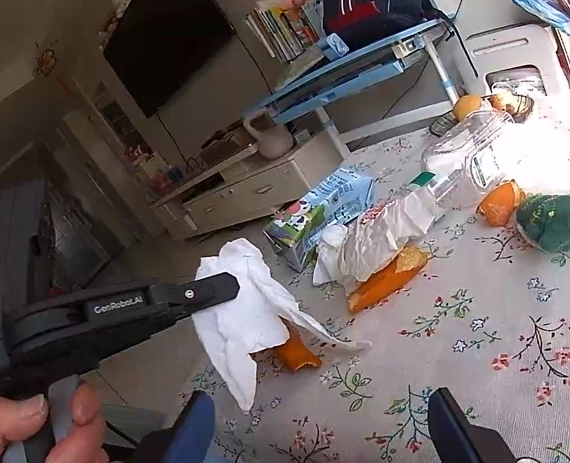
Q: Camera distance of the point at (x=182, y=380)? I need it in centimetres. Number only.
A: 125
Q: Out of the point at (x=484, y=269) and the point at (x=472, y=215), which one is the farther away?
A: point at (x=472, y=215)
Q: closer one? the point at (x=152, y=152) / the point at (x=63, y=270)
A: point at (x=152, y=152)
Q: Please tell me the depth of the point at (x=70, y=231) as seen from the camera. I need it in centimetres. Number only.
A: 456
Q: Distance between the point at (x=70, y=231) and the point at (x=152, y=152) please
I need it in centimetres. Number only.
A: 248
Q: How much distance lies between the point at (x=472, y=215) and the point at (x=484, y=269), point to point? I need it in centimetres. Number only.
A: 8
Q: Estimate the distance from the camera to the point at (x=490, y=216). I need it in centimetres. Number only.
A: 26
